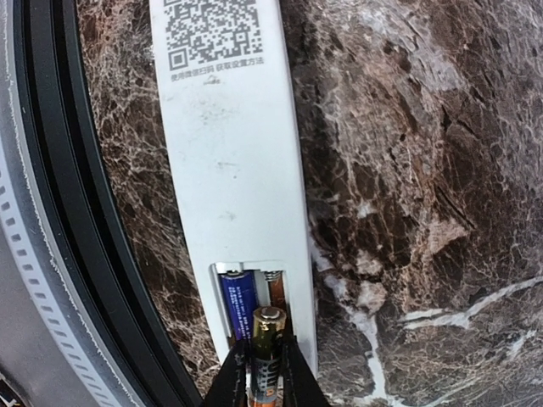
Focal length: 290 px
Forward distance along the gripper's axis, fingertips to the QR code near column 208, row 31 (centimetres)? Return JSON.

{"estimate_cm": 1.6}

What's the horizontal offset of the QR code near column 208, row 31 from the tool tip in this view (centimetres)? Return JSON. Use signs: + is right.

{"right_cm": -1.5}

Camera frame question: should the TCP go up or down to point at the QR code near column 208, row 31? Return JSON.

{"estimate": "up"}

